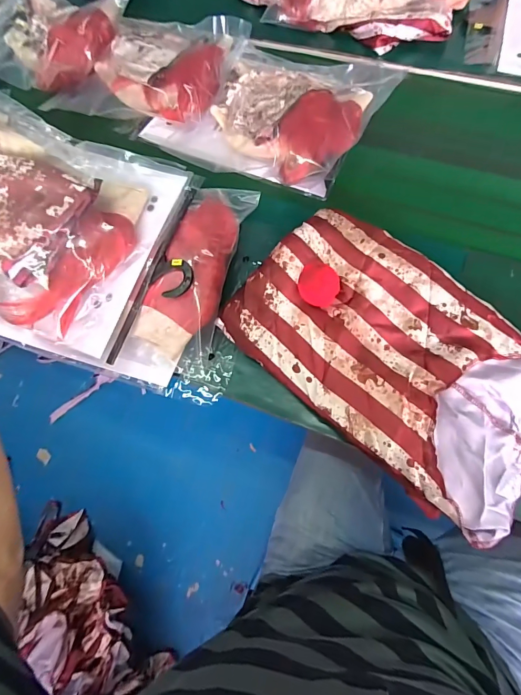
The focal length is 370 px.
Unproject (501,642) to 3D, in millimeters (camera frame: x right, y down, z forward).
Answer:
(310, 372, 481)

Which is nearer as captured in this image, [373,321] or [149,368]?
[373,321]

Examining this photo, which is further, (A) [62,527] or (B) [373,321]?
(A) [62,527]

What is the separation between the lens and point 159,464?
4.175 ft

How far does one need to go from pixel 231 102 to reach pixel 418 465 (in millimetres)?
676

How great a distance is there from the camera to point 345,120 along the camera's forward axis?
0.533 m

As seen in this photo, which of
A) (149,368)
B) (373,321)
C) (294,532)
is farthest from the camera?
(294,532)

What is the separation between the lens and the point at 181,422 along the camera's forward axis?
1303 millimetres

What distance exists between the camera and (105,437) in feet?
4.334

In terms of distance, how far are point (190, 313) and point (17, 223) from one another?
244mm

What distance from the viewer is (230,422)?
4.125 ft

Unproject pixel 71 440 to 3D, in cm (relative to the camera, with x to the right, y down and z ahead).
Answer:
(-61.8, 29.7, 131.7)

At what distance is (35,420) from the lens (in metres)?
1.351

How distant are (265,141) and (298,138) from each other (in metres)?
0.063

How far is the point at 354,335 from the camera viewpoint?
0.460 m

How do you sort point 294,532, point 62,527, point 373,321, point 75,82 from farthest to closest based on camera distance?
point 62,527 > point 75,82 > point 294,532 > point 373,321

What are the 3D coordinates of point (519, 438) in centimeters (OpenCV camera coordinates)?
(29.4, 10.1, 40.1)

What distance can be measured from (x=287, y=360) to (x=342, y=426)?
0.339ft

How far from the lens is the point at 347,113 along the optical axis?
1.764 feet

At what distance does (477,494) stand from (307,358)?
0.766ft

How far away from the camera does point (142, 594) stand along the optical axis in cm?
113.4

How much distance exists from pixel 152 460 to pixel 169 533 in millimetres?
226
